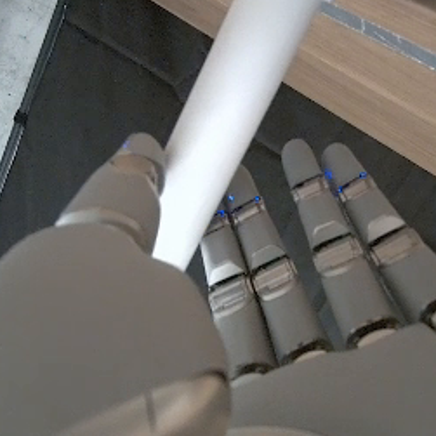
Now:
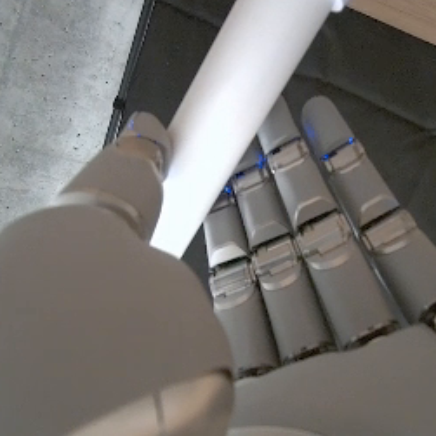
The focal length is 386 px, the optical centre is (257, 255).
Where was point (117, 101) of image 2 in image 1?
[18, 114]
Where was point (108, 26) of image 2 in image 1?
[12, 39]
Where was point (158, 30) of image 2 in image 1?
[64, 50]
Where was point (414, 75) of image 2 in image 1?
[290, 120]
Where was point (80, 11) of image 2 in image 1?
out of view
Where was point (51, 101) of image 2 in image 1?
out of view
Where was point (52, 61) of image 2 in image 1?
out of view
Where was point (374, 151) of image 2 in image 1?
[257, 184]
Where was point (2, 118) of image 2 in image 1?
out of view
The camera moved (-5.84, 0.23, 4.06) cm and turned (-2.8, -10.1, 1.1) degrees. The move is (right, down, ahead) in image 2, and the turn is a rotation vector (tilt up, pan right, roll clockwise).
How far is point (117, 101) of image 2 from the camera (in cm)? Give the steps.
Same point in image 1: (18, 114)
Lens distortion: small, but non-square pixels can throw off triangulation
Estimated depth: about 87.3 cm
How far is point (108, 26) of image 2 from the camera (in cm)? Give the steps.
Same point in image 1: (12, 39)
Lens distortion: small, but non-square pixels can throw off triangulation
Estimated depth: about 84.5 cm
